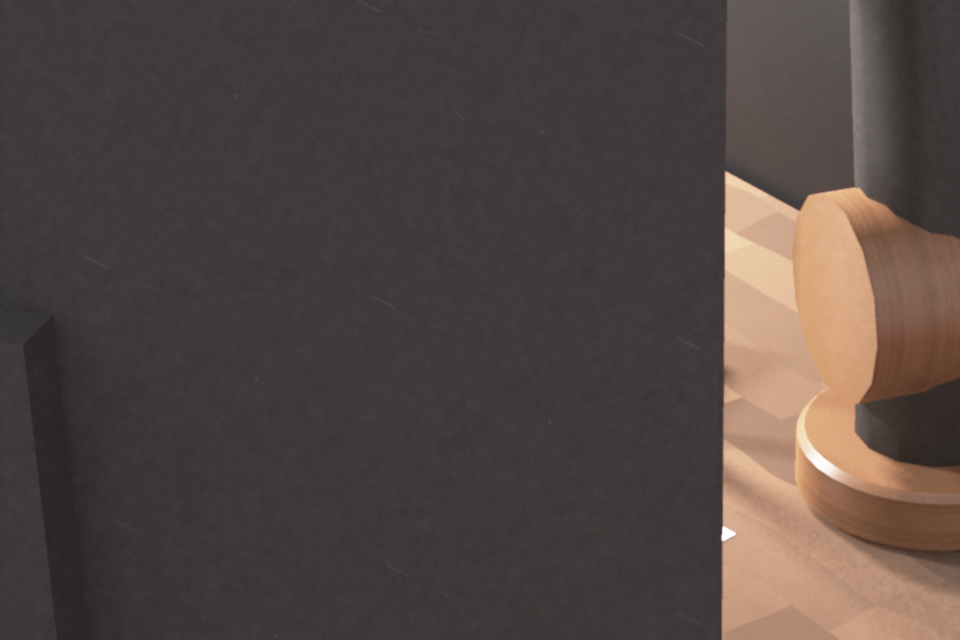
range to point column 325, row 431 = 115.6cm
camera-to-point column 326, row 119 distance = 109.2cm
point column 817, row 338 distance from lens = 153.8cm
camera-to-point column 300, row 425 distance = 115.8cm
